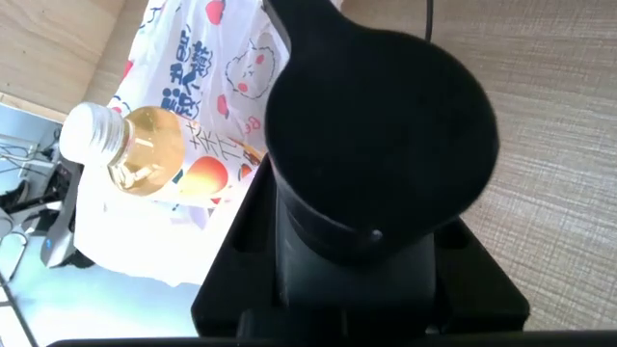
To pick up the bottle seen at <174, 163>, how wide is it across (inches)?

2.6 in.

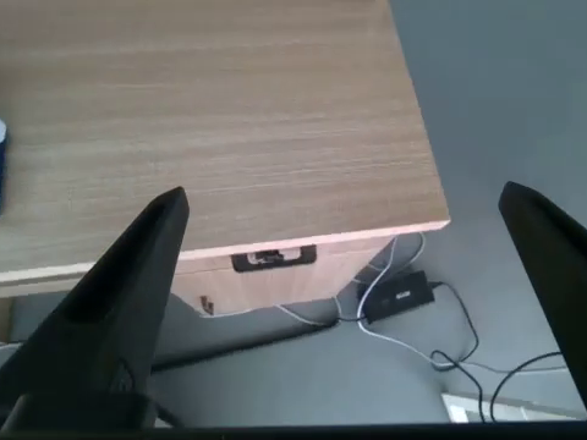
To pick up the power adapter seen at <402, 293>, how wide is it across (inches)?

3.8 in.

